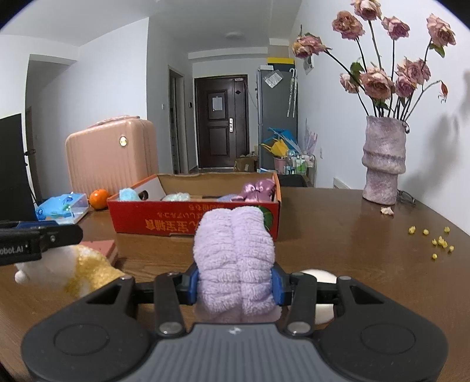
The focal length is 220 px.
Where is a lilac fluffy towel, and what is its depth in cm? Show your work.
Pixel: (234, 247)
Edges: (198, 266), (273, 263)
Size in the image = √((273 - 198)² + (266 - 263)²) = 75 px
Real size ≈ 4.3 cm
Depth = focal length × real size / size in the image = 220 × 4.3 / 75 = 12.6 cm
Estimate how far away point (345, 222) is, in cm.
42.0
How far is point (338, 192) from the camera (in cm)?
62.1
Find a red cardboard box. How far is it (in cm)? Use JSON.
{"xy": [150, 217], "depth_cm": 37.6}
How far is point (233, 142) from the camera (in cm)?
470.7
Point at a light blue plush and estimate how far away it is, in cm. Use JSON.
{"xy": [126, 194], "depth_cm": 39.5}
